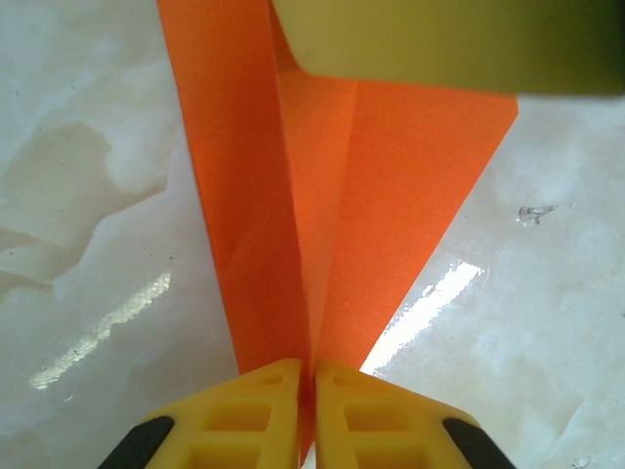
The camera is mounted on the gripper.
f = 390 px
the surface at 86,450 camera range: 9.1 cm
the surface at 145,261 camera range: 9.2 cm
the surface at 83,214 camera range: 8.9 cm
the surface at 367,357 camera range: 10.5 cm
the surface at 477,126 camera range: 10.9 cm
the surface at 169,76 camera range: 9.2 cm
